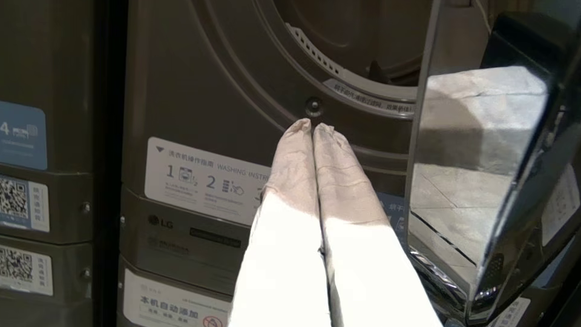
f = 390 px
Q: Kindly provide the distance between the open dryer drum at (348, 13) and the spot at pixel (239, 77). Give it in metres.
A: Best guess: 0.647m.
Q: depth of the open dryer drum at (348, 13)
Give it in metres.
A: Maybe 1.022m.
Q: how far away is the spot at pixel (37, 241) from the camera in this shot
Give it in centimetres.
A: About 61.5cm.
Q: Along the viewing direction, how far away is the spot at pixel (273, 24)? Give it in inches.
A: It's 18.3in away.
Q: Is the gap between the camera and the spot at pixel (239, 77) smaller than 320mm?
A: nope
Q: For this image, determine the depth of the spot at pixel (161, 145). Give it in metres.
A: Somewhere near 0.513m.
